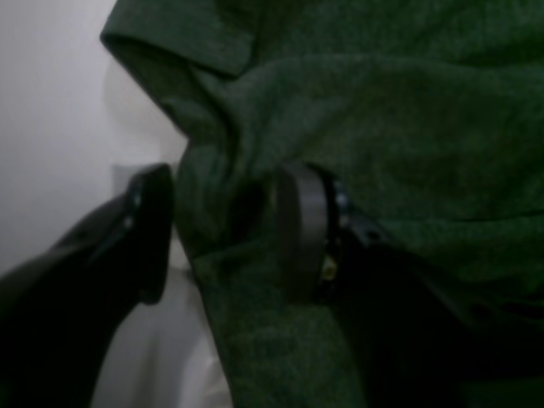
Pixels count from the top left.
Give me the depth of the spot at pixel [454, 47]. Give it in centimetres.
14.8 centimetres

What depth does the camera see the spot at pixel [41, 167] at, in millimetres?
161 millimetres

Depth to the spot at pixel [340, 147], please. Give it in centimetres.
14.3 centimetres

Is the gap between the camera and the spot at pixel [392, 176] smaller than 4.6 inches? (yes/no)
no

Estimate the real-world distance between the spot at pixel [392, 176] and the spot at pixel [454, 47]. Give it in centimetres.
6.0 centimetres

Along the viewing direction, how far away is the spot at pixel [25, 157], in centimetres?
15.8 centimetres

